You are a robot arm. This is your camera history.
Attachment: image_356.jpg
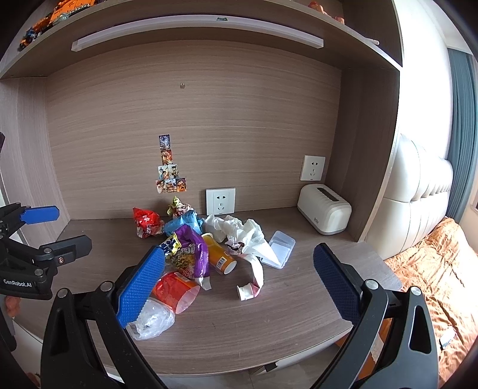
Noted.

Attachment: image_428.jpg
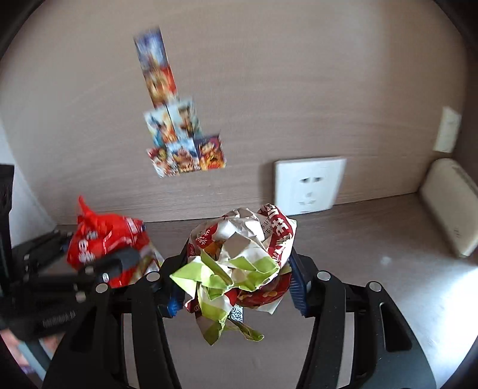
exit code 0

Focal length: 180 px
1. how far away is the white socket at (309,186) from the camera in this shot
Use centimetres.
22.1
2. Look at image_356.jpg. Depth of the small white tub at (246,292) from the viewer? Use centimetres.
29.3
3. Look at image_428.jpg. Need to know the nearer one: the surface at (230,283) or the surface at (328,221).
surface at (230,283)
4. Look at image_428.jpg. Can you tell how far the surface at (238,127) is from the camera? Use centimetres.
18.2
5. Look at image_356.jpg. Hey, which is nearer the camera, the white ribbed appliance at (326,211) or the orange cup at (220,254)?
orange cup
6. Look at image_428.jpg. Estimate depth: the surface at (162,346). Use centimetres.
3.9
